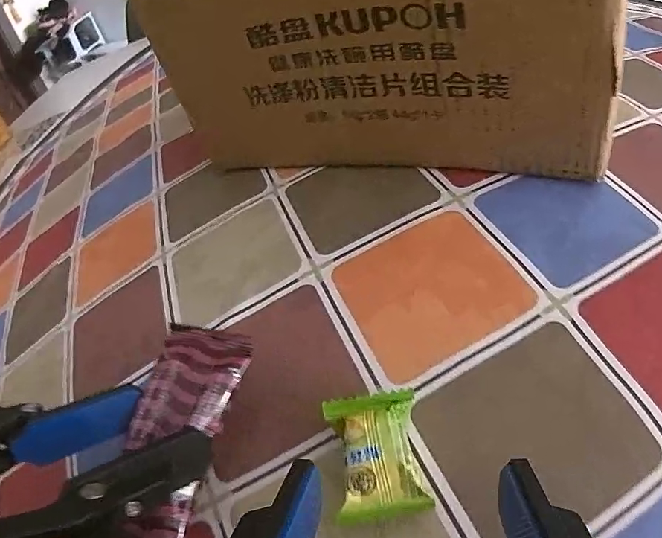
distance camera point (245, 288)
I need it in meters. That's 0.217 meters.
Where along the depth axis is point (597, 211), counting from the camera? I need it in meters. Around 0.186 meters.
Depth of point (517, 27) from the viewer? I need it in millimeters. I'd say 153 millimeters.
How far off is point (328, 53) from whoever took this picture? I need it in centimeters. I'd estimate 19.7 centimeters.
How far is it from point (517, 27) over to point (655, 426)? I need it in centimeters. About 15.7 centimeters, straight-line.
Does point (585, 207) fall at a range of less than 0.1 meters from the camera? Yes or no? no
